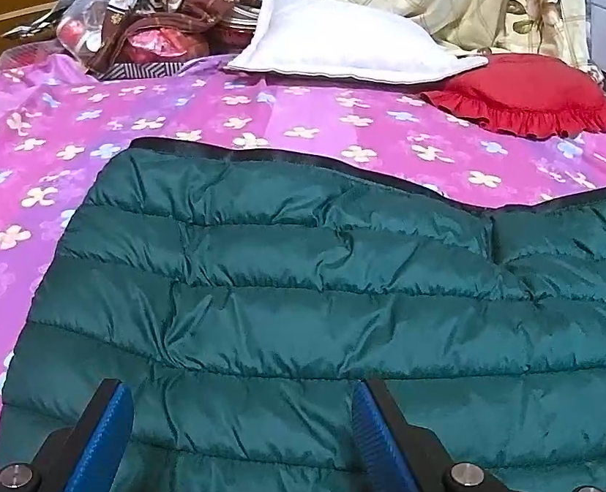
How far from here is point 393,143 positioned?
55.0 cm

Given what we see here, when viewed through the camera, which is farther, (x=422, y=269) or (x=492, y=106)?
(x=492, y=106)

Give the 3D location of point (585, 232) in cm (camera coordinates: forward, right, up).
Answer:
(26.1, 19.2, 1.1)

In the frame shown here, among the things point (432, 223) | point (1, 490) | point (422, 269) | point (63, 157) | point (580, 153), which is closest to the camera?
point (1, 490)

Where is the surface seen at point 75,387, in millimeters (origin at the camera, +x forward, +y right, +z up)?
(152, -87, -55)

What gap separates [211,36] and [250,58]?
261 millimetres

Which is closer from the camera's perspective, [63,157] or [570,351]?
[570,351]

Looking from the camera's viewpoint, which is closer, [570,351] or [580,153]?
[570,351]

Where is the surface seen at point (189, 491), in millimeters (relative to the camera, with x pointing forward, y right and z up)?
(133, -37, -84)

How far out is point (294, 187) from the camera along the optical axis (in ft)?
0.782

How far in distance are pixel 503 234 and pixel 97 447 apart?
0.822 ft

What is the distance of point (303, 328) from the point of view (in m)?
0.183

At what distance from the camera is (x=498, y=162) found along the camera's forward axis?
533 millimetres

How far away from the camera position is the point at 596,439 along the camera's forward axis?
0.145 m

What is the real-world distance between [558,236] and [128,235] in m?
0.256

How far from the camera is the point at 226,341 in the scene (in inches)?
7.15

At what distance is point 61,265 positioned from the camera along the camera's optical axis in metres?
0.201

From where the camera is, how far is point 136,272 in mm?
201

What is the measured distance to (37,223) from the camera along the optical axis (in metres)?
0.389

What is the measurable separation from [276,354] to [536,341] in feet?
0.374

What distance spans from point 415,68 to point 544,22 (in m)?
0.437

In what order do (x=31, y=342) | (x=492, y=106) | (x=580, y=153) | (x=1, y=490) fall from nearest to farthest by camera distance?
(x=1, y=490) < (x=31, y=342) < (x=580, y=153) < (x=492, y=106)

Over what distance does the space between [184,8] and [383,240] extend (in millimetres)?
876
